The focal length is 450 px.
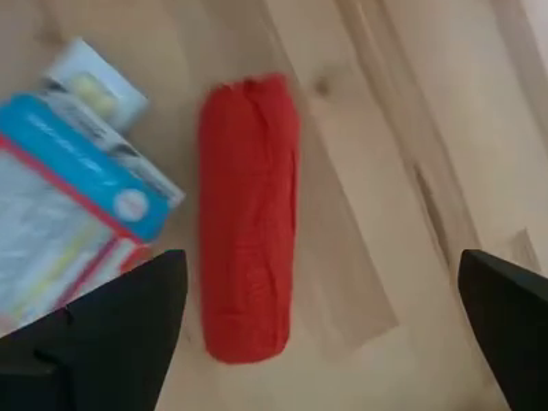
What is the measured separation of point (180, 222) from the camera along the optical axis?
0.655ft

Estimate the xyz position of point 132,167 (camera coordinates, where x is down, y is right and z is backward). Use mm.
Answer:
(-15, -57, -182)

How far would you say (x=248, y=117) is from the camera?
176 mm

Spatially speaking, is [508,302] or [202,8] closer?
[508,302]

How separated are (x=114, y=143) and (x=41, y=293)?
0.06m

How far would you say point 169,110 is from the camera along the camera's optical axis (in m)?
0.20

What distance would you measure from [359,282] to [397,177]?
0.06 meters

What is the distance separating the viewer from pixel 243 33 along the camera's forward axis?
201 millimetres

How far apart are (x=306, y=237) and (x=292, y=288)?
25mm

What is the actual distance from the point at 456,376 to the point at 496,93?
150 mm

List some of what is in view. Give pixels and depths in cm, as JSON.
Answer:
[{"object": "box", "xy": [8, 255], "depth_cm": 16.3}, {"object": "red tube", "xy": [248, 214], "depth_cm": 18.2}]

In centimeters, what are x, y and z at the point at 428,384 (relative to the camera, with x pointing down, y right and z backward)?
(9.3, 8.0, -23.0)

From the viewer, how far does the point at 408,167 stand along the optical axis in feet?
0.72

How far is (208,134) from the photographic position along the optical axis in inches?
7.17

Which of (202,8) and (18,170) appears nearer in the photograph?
(18,170)

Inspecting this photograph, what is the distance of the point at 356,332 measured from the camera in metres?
0.22

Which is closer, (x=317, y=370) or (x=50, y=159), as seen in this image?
(x=50, y=159)

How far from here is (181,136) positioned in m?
0.20
